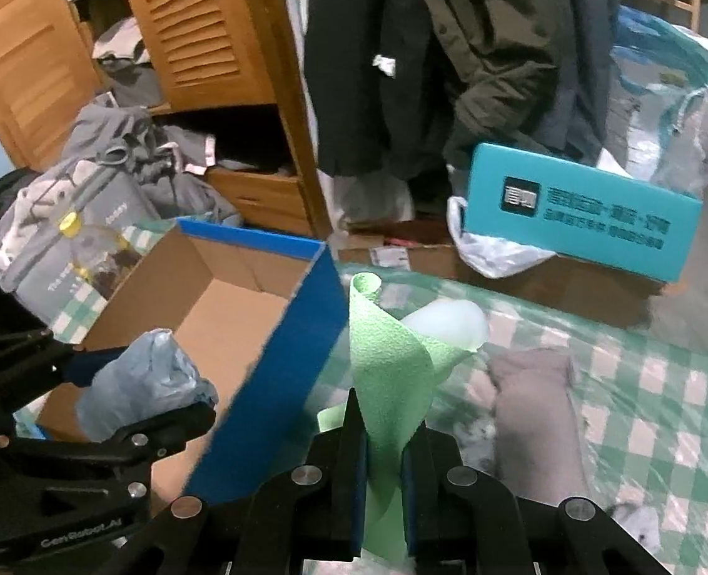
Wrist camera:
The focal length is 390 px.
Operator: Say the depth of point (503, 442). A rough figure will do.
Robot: About 26 cm.
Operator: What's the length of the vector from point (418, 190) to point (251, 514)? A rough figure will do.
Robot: About 89 cm.
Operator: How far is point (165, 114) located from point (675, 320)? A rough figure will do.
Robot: About 152 cm.
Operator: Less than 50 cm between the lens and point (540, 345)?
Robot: Yes.
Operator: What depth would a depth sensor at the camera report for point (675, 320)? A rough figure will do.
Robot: About 69 cm.
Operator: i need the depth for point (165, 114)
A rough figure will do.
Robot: About 100 cm.
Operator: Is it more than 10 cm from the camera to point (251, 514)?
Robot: No.
